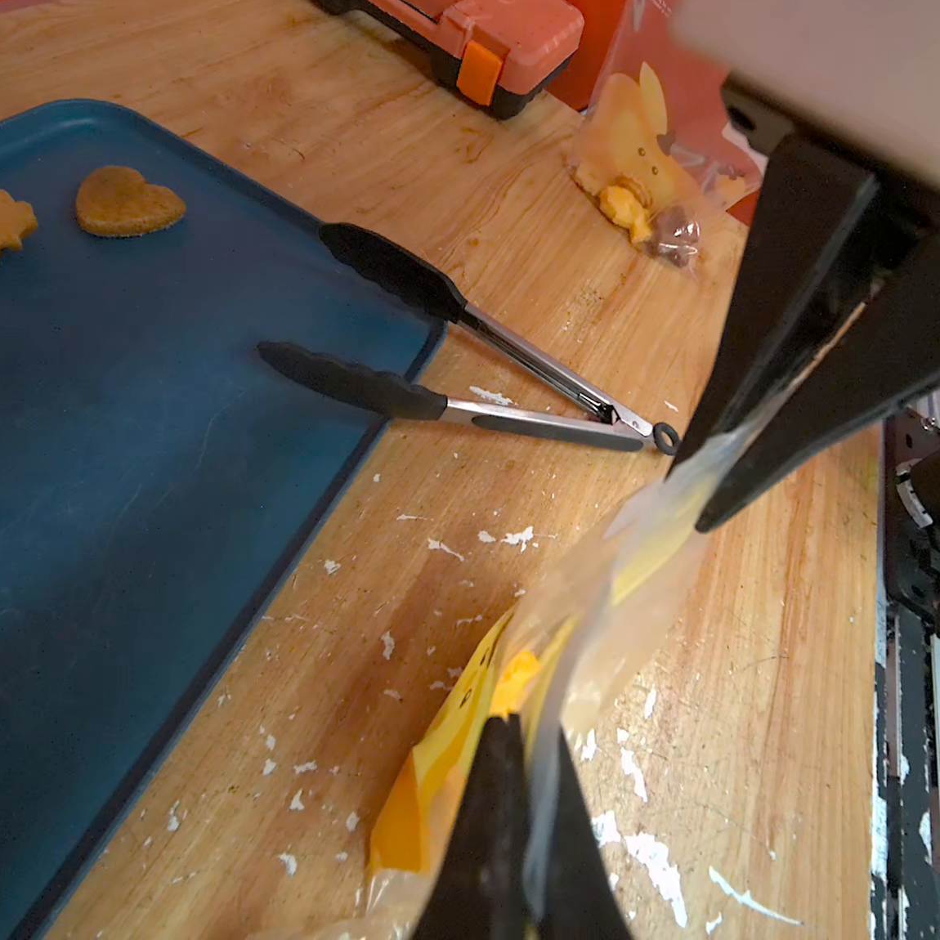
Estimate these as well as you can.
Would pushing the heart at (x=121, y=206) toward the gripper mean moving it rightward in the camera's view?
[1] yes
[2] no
[1] yes

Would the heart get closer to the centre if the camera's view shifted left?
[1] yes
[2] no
[1] yes

